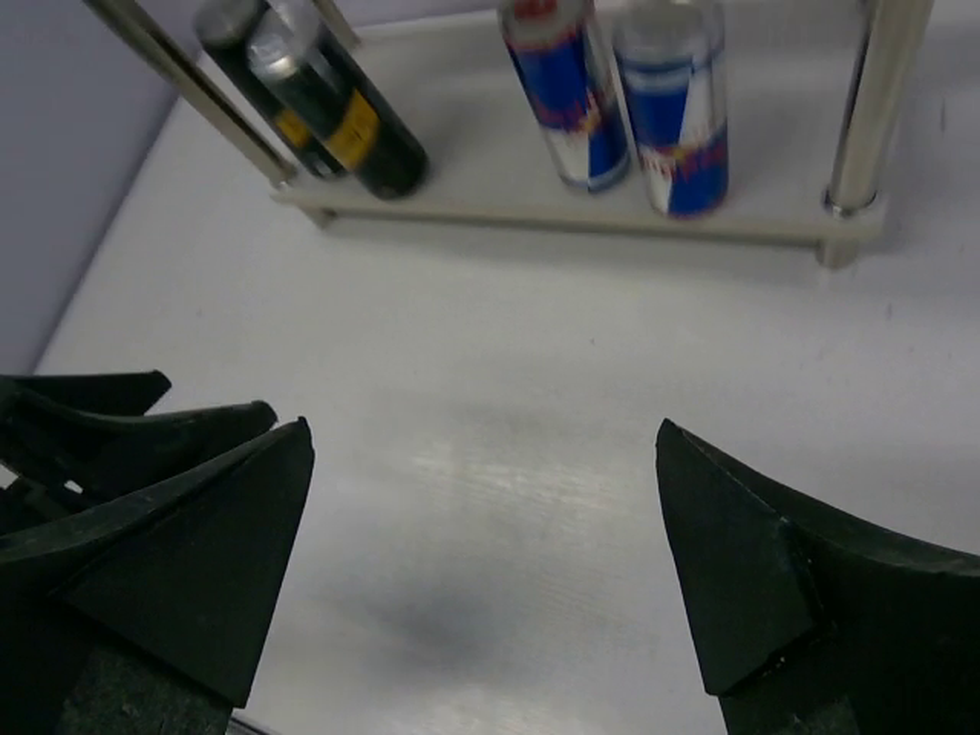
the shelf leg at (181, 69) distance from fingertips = 438 millimetres.
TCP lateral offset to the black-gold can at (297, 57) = Left 124 millimetres.
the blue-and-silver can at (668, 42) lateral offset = Right 80 millimetres.
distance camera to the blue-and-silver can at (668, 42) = 275 millimetres.
